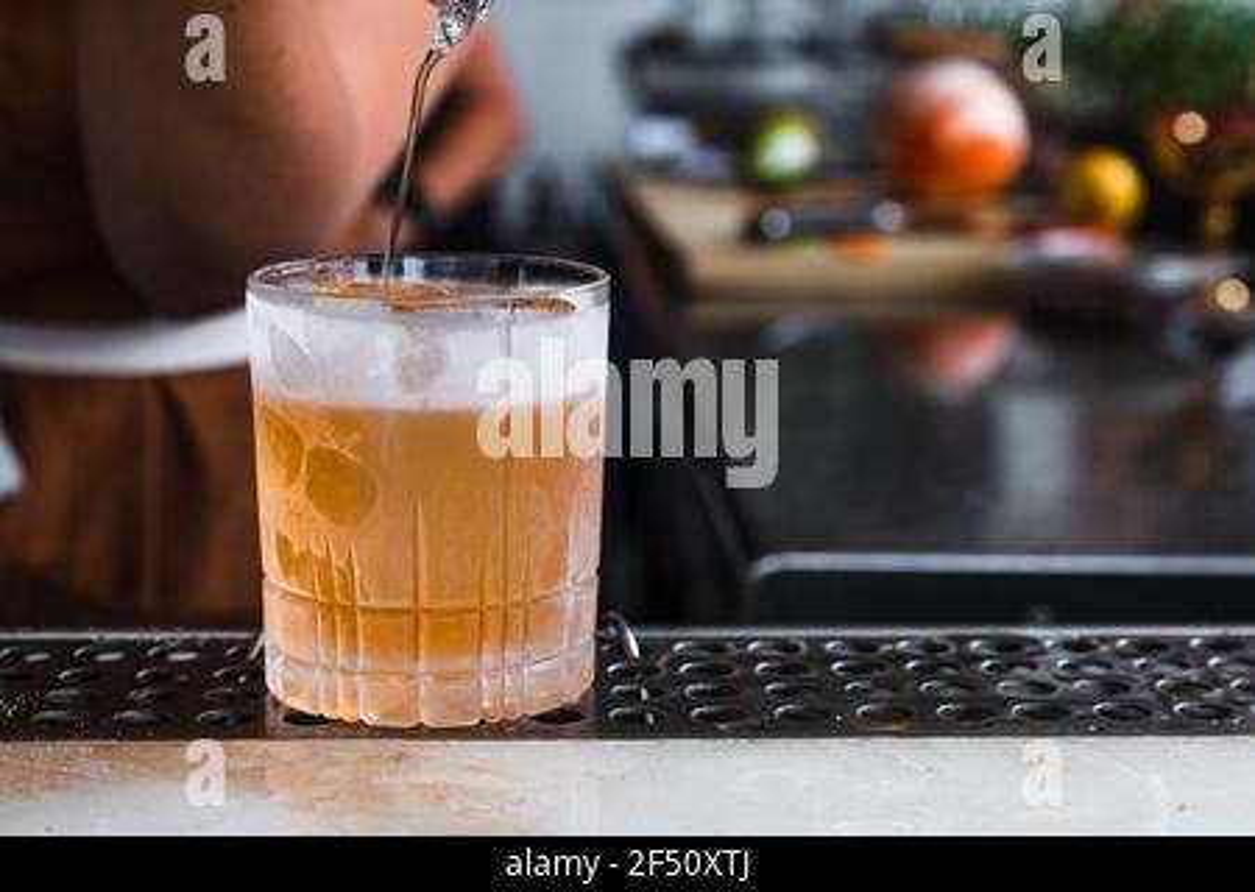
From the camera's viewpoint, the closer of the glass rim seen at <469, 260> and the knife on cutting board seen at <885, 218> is the glass rim.
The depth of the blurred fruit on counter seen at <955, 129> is six feet.
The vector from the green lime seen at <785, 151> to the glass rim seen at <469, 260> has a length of three feet.
